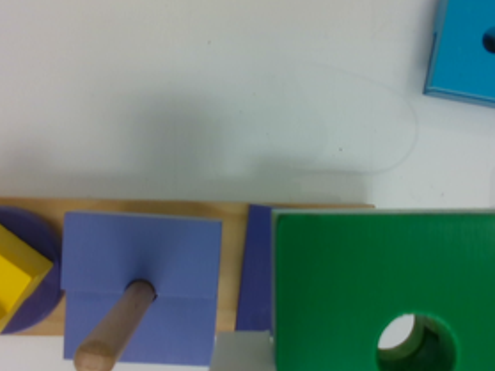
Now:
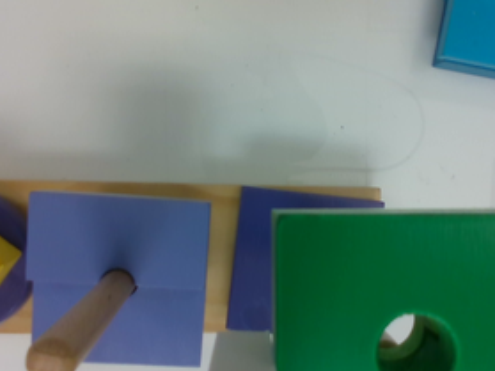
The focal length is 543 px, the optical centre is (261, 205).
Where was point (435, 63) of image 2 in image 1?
[425, 91]
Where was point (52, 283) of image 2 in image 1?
[83, 292]
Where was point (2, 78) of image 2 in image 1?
[34, 106]
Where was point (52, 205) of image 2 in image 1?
[84, 223]
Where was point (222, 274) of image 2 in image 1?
[231, 283]
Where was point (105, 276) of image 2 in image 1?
[130, 286]
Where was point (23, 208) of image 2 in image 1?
[55, 224]
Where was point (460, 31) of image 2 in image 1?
[447, 63]
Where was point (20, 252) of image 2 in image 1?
[52, 264]
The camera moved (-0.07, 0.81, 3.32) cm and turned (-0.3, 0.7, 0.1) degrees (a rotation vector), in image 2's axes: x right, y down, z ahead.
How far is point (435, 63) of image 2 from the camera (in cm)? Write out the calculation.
In image 1: (425, 91)
Lens distortion: small
Without the rotation = (425, 91) rotated by (0.3, -0.7, -0.1) degrees = (418, 88)
Disparity in y = 88 - 63 = 25 px
Pixels from centre = 88 - 205 = -117 px
Depth = (focal length · move down - pixels from centre · move ahead) / disparity = (543 · 0.81 - (-117) · 3.32) / 25 = (439.83 - (-388.44)) / 25 = 828.27 / 25 = 33.1 cm
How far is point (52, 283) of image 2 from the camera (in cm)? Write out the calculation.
In image 1: (83, 292)
Lens distortion: small
Without the rotation = (83, 292) rotated by (0.3, -0.7, -0.1) degrees = (76, 290)
Disparity in x = 76 - 52 = 24 px
Pixels from centre = 76 - 261 = -185 px
Depth = (focal length · move right - pixels from centre · move ahead) / disparity = (543 · (-0.07) - (-185) · 3.32) / 24 = (-38.01 - (-614.2)) / 24 = 576.19 / 24 = 24.0 cm
